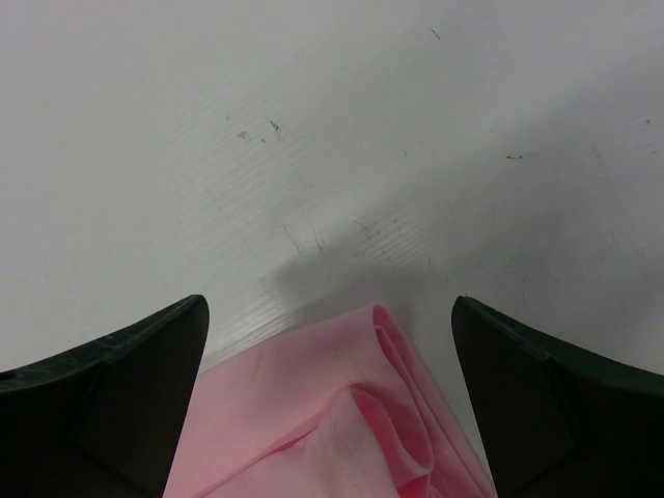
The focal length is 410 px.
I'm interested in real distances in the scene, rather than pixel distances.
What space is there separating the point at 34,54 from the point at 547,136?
10.17 inches

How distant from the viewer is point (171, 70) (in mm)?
197

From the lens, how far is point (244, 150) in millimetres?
188

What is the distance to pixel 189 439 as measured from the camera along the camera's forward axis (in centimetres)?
19.7

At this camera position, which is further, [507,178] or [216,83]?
[216,83]

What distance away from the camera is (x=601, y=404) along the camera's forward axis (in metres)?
0.065

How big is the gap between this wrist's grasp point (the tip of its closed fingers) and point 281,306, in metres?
0.040

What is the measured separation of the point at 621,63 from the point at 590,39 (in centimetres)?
1.4

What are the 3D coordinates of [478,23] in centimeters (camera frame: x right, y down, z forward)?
(5.9, -8.9, 16.1)

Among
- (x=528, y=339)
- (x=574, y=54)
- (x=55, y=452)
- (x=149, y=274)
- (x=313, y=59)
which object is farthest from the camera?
(x=149, y=274)

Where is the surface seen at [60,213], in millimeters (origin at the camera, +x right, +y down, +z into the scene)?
(-143, -18, 215)

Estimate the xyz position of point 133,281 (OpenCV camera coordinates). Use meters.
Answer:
(-0.099, 0.017, 0.204)

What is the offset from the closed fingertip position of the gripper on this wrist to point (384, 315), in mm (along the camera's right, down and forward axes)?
(26, 10, 21)

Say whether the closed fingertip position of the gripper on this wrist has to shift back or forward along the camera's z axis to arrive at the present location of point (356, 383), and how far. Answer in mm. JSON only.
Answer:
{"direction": "forward", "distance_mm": 20}

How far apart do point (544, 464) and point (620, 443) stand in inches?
1.08

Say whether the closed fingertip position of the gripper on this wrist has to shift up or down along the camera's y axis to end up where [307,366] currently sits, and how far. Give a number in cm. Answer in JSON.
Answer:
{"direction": "down", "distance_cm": 3.3}

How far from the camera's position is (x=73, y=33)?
0.694 feet

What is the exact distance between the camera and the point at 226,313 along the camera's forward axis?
191mm

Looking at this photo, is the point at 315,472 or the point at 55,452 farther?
the point at 315,472

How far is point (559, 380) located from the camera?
0.077 m

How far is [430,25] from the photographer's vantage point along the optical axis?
0.544 ft

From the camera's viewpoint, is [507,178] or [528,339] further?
[507,178]

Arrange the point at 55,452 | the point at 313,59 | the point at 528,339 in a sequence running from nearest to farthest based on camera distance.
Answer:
the point at 55,452 → the point at 528,339 → the point at 313,59

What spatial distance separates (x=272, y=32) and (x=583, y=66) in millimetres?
129

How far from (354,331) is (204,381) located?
0.080 metres

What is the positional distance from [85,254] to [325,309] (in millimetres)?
131

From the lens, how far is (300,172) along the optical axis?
0.181 metres
